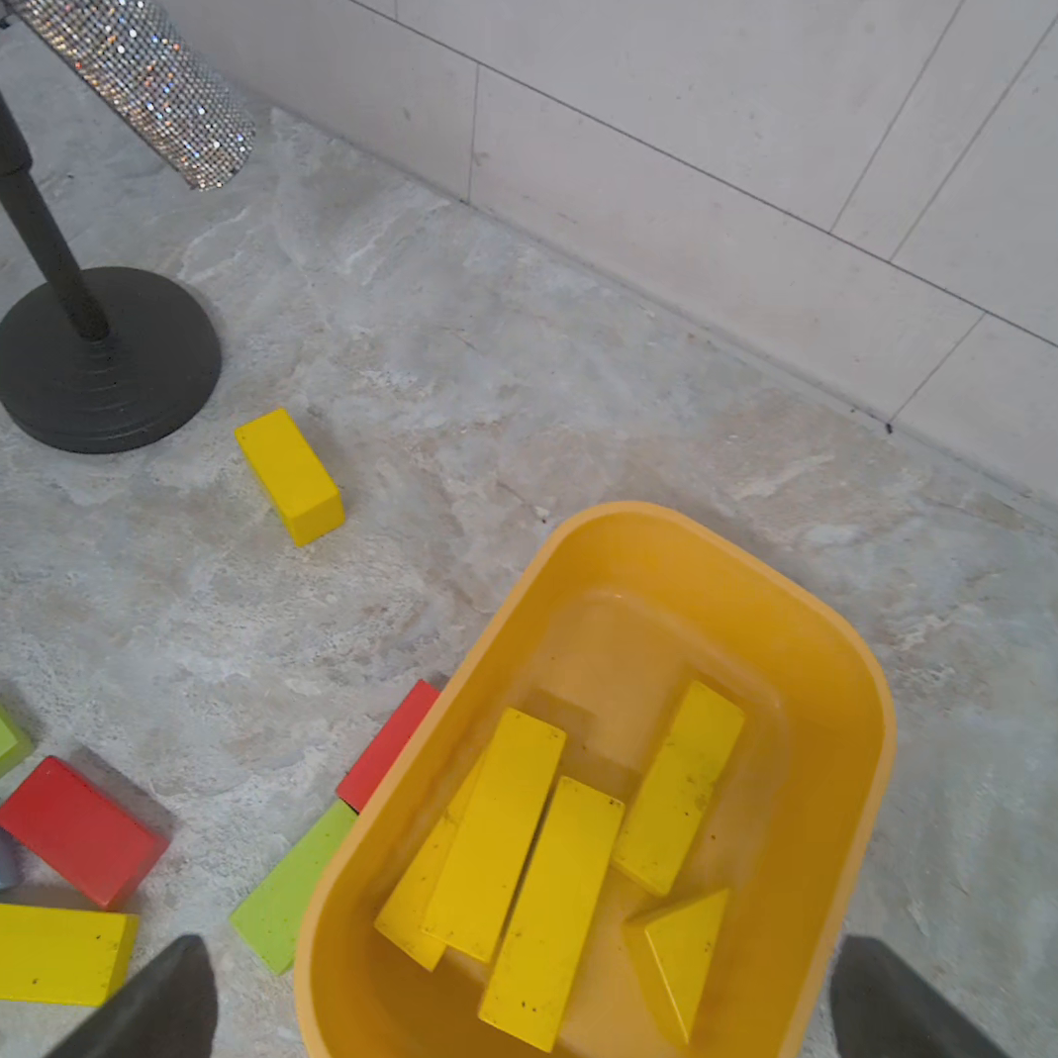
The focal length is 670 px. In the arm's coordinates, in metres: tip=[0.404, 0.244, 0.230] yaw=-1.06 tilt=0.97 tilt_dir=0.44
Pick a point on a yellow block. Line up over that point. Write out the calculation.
Yellow block: at (532, 977)
Spot straight below the gripper: (469, 970)
Offset right in the image ≈ 0.023 m
Offset up in the image ≈ -0.002 m
Image right, in the arm's axes = (cos(yaw), sin(yaw)) = (cos(-1.06), sin(-1.06)) = (0.489, -0.872)
Image up, in the arm's axes = (-sin(yaw), cos(yaw)) = (0.872, 0.489)
Move = offset right × image right + offset up × image up = 0.023 × (0.489, -0.872) + (-0.002) × (0.872, 0.489) = (0.010, -0.021) m
Goal = tip + move = (0.404, 0.244) + (0.010, -0.021) = (0.414, 0.223) m
Length of the move = √(0.010² + (-0.021)²) = 0.023 m
Lined up before the move (within 0.02 m)? 0.023 ≥ 0.02, so no
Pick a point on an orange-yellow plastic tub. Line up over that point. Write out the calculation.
Orange-yellow plastic tub: at (644, 606)
Spot straight below the gripper: (469, 970)
Offset right in the image ≈ 0.084 m
Offset up in the image ≈ 0.157 m
Image right, in the arm's axes = (cos(yaw), sin(yaw)) = (cos(-1.06), sin(-1.06)) = (0.489, -0.872)
Image up, in the arm's axes = (-sin(yaw), cos(yaw)) = (0.872, 0.489)
Move = offset right × image right + offset up × image up = 0.084 × (0.489, -0.872) + 0.157 × (0.872, 0.489) = (0.178, 0.004) m
Goal = tip + move = (0.404, 0.244) + (0.178, 0.004) = (0.582, 0.248) m
Length of the move = √(0.178² + 0.004²) = 0.178 m
Lined up before the move (within 0.02 m)? 0.178 ≥ 0.02, so no
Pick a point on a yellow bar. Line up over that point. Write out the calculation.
Yellow bar: at (678, 783)
Spot straight below the gripper: (469, 970)
Offset right in the image ≈ 0.090 m
Offset up in the image ≈ 0.071 m
Image right, in the arm's axes = (cos(yaw), sin(yaw)) = (cos(-1.06), sin(-1.06)) = (0.489, -0.872)
Image up, in the arm's axes = (-sin(yaw), cos(yaw)) = (0.872, 0.489)
Move = offset right × image right + offset up × image up = 0.090 × (0.489, -0.872) + 0.071 × (0.872, 0.489) = (0.106, -0.044) m
Goal = tip + move = (0.404, 0.244) + (0.106, -0.044) = (0.510, 0.200) m
Length of the move = √(0.106² + (-0.044)²) = 0.115 m
Lined up before the move (within 0.02 m)? 0.115 ≥ 0.02, so no
